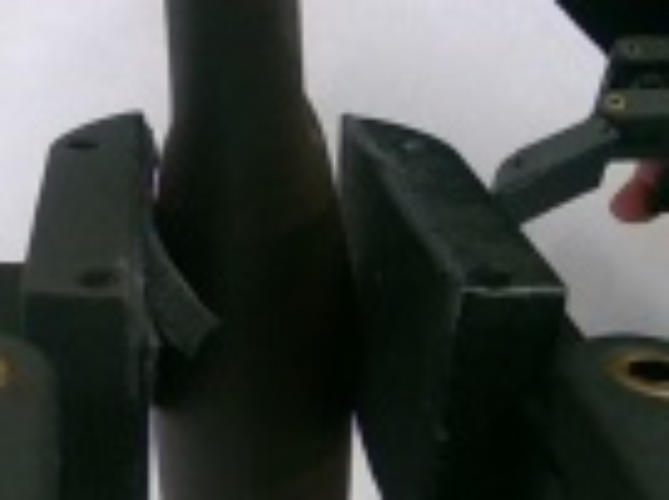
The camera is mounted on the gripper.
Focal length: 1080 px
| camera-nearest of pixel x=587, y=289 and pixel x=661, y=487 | Pixel x=661, y=487. |
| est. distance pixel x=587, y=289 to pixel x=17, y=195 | 24 centimeters. |
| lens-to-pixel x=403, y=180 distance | 10 centimeters. |
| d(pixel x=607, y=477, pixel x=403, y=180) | 3 centimeters. |
